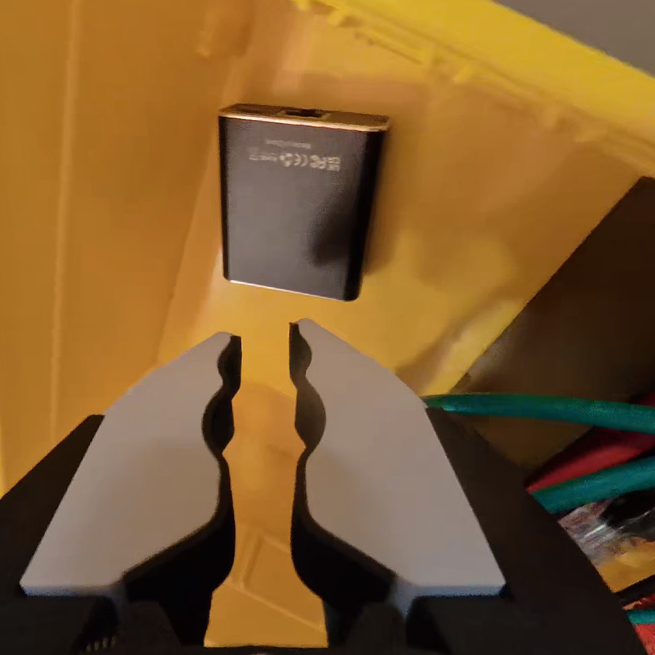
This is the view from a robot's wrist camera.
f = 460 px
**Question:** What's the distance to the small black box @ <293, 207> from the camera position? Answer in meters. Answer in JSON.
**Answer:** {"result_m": 0.157}

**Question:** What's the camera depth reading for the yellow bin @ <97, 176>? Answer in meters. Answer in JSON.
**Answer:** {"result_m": 0.117}

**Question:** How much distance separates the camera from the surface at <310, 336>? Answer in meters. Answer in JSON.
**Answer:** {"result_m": 0.120}

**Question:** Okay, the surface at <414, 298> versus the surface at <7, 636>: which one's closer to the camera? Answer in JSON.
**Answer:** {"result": "surface at <7, 636>"}

